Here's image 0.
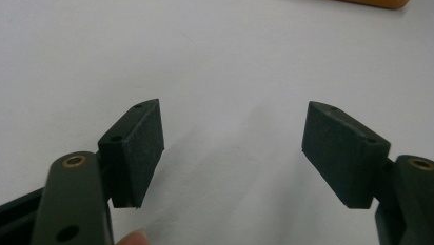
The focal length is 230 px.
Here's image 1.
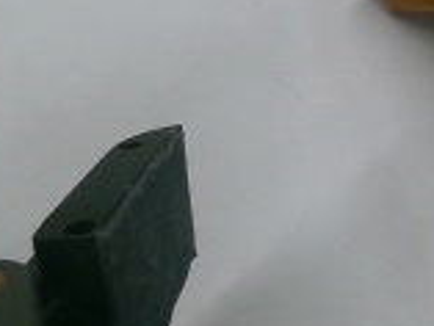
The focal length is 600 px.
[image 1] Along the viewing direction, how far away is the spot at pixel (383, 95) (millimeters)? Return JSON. {"value_mm": 165}
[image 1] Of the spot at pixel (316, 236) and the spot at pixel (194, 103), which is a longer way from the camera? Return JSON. {"value": "spot at pixel (194, 103)"}
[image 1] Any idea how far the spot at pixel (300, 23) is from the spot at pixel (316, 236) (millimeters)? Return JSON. {"value_mm": 71}
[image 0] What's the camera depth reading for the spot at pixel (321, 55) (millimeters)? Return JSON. {"value_mm": 170}
